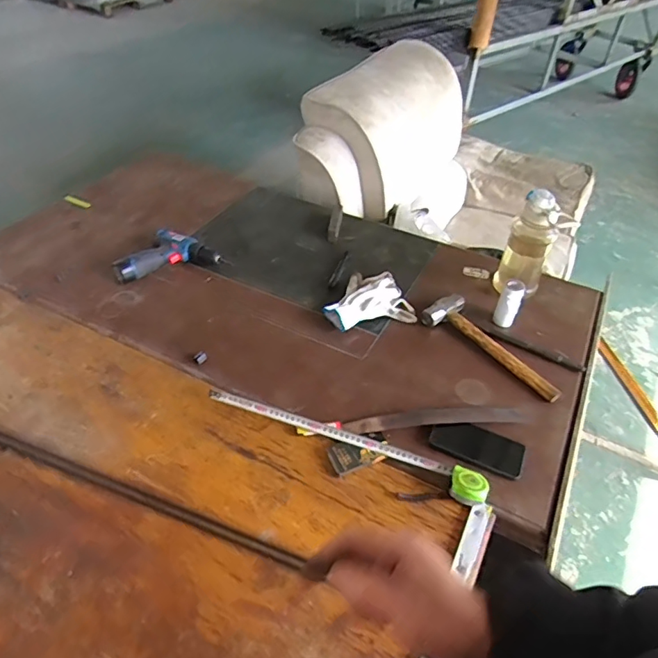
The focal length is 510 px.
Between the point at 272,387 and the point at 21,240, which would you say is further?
the point at 21,240

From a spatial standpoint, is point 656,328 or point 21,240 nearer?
point 21,240

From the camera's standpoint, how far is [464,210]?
2169 millimetres

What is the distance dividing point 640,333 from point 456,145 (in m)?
1.152

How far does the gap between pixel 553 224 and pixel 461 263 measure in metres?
0.273

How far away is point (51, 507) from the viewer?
77.3cm

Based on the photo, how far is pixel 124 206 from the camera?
141.3 cm

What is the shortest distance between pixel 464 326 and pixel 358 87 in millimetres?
971

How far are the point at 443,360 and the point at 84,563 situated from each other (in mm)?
722

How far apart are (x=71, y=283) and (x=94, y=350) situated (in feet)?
0.717

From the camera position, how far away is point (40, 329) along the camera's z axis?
1056 millimetres

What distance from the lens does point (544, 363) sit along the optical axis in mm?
1022

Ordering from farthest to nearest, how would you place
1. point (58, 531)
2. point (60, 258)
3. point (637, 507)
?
point (637, 507), point (60, 258), point (58, 531)

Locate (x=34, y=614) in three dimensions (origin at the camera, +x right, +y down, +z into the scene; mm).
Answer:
(-387, 376, 677)

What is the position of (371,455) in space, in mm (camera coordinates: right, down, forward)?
(70, 209, 840)

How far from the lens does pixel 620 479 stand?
1.703 meters

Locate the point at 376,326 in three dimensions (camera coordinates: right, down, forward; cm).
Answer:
(10.2, -0.6, 110.1)

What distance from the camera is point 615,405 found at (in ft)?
6.335

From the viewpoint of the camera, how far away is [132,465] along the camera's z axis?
0.838 m

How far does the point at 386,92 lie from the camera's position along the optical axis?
1.692 metres

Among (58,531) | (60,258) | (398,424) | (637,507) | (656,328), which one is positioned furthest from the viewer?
(656,328)

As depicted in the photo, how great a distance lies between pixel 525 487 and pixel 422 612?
53.1 centimetres

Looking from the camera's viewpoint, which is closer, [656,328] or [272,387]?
[272,387]
